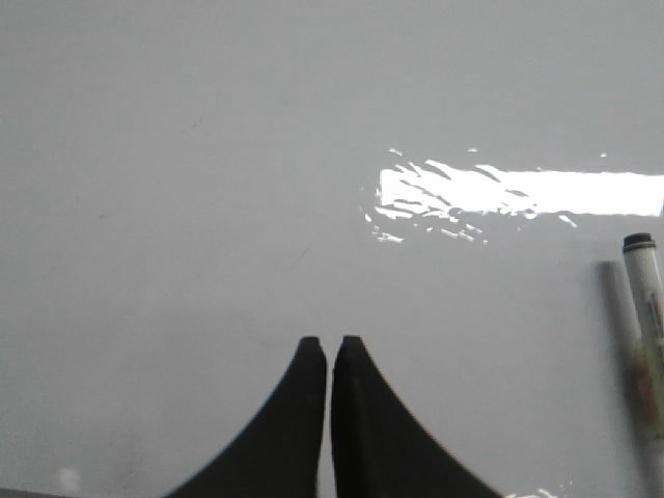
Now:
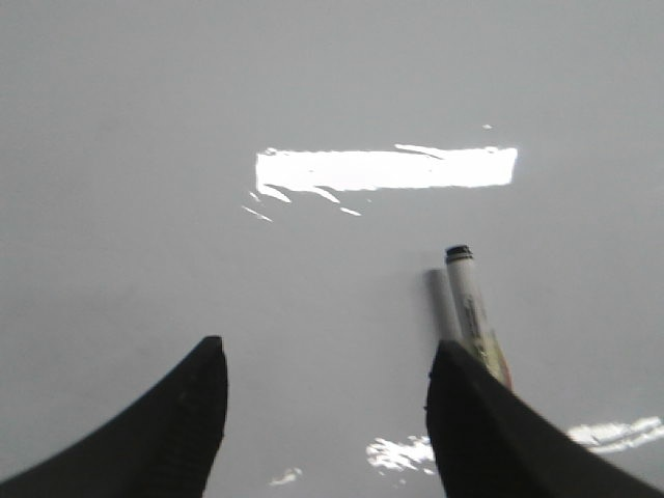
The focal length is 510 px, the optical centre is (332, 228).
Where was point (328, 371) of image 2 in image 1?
[489, 356]
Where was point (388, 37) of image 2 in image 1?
[558, 28]
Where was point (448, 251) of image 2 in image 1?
[627, 240]
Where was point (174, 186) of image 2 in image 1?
[343, 167]
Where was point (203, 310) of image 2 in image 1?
[366, 283]
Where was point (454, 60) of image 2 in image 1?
[632, 50]
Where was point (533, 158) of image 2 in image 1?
out of view
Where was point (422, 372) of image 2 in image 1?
[596, 370]
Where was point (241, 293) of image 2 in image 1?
[402, 270]
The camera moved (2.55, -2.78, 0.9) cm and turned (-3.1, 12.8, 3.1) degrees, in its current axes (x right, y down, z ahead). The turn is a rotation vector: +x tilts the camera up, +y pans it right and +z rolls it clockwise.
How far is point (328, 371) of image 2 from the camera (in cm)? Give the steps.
Same point in image 1: (489, 356)
Lens distortion: small
Corrected for the turn = (489, 356) rotated by (3.1, -12.8, -3.1) degrees = (375, 317)
Disparity in y = 317 - 371 = -54 px
Pixels from centre = 317 - 228 = 89 px
Depth = (focal length * move down - pixels from centre * move ahead) / disparity = (510 * (-2.78) - 89 * 0.9) / (-54) = (-1417.8 - 80.1) / (-54) = -1497.9 / (-54) = 27.7 cm
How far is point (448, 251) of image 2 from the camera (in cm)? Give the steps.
Same point in image 1: (627, 240)
Lens distortion: small
Corrected for the turn = (627, 240) rotated by (3.1, -12.8, -3.1) degrees = (490, 201)
Disparity in y = 201 - 251 = -50 px
Pixels from centre = 201 - 228 = -27 px
Depth = (focal length * move down - pixels from centre * move ahead) / disparity = (510 * (-2.78) - (-27) * 0.9) / (-50) = (-1417.8 - (-24.3)) / (-50) = -1393.5 / (-50) = 27.9 cm
